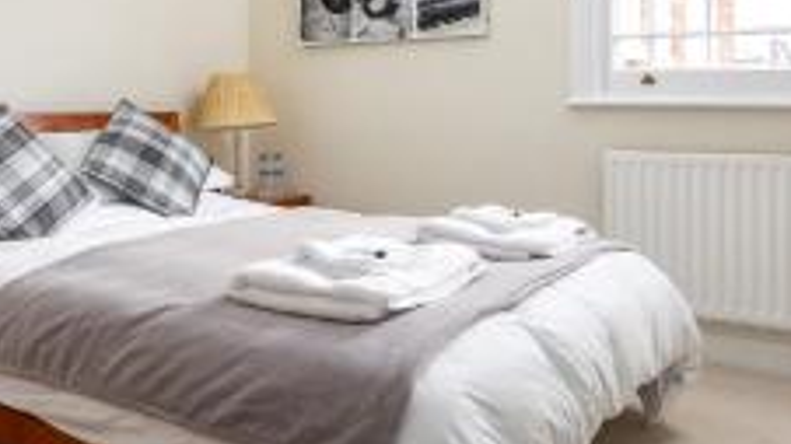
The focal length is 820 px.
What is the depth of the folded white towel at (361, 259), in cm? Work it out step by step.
Edges: (295, 259), (414, 248)
Actual span ≈ 28.9 cm
Span in the image = √((414 - 295)² + (259 - 248)²) = 120 px
Distance = focal length × actual span / span in the image = 820 × 28.9 / 120 = 197.5 cm
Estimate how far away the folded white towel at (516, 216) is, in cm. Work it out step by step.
Edges: (451, 210), (583, 227)
Actual span ≈ 40.8 cm
Span in the image = √((583 - 451)² + (227 - 210)²) = 133 px
Distance = focal length × actual span / span in the image = 820 × 40.8 / 133 = 251.5 cm
